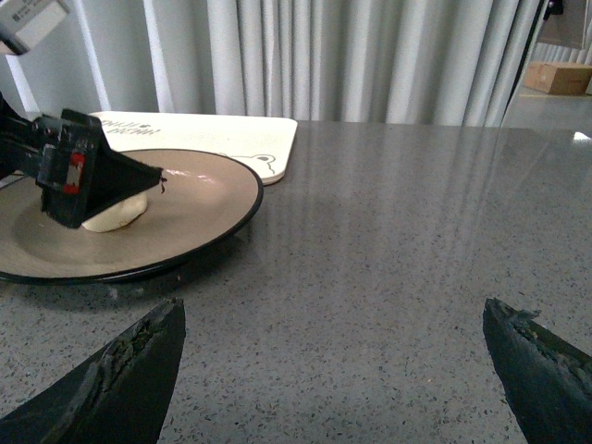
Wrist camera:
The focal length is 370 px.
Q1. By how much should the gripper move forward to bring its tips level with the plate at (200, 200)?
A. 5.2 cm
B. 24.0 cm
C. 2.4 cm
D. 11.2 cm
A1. B.

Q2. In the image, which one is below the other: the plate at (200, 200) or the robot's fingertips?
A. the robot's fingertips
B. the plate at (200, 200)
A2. A.

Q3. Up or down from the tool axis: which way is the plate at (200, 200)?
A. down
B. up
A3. A.

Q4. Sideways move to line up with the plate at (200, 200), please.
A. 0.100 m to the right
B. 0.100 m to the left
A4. B.

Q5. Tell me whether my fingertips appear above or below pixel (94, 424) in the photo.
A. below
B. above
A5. B.

